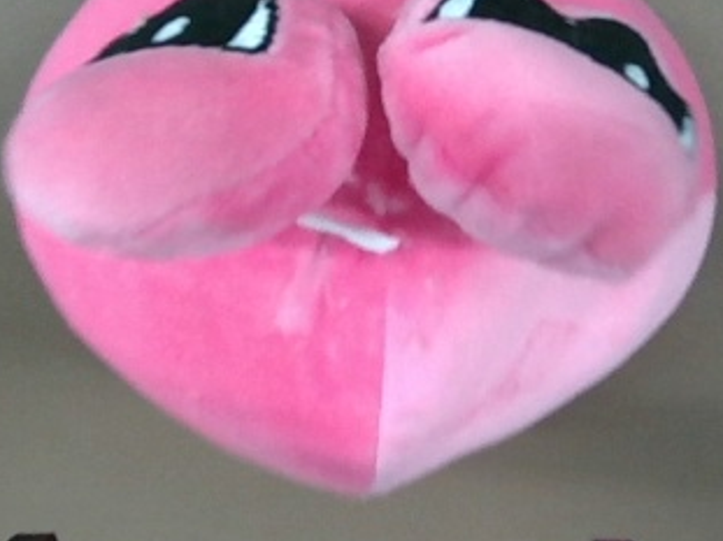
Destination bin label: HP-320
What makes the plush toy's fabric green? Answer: It isn't green; the fabric is pink.
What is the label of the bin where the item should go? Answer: The item should go in the bin labelled HP-320.
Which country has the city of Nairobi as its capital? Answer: Nairobi is the capital of Kenya.
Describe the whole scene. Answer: A soft pink plush toy fills most of the view, with two rounded, padded parts sticking out below its black and white eyes. Its lower part is split by a seam into a darker pink side and a lighter pink side, and a short white strip shows near the middle. The background is a plain, blurry grey-brown.
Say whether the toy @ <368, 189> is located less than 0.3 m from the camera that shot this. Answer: yes
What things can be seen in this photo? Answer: A pink plush toy with embroidered eyes is in front of a plain grey-brown background, with small dark shapes at the bottom edge.
